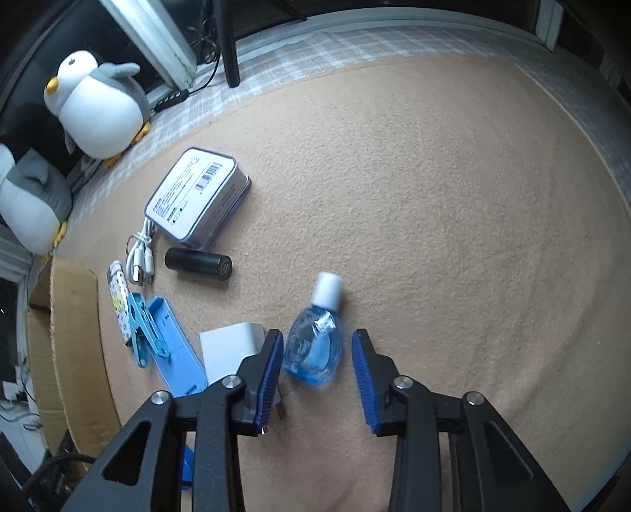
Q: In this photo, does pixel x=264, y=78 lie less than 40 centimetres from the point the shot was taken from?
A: yes
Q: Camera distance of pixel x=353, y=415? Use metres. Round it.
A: 0.12 metres
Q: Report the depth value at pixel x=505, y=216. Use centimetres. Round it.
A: 12 centimetres
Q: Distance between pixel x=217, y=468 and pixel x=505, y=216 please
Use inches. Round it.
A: 8 inches
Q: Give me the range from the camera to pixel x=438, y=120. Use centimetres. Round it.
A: 15 centimetres
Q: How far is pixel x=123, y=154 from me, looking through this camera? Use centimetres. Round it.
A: 25 centimetres
